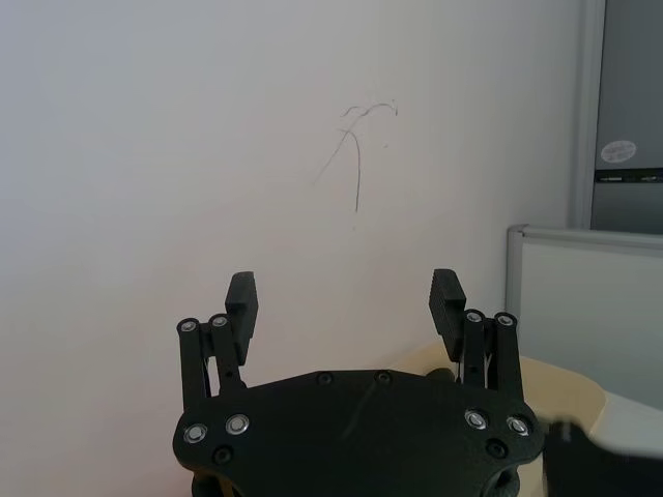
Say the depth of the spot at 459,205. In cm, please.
69.8 cm

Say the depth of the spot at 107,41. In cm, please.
33.7 cm

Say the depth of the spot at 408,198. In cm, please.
61.8 cm

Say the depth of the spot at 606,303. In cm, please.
70.2 cm

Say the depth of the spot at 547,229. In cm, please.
76.4 cm

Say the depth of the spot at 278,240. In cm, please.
48.6 cm

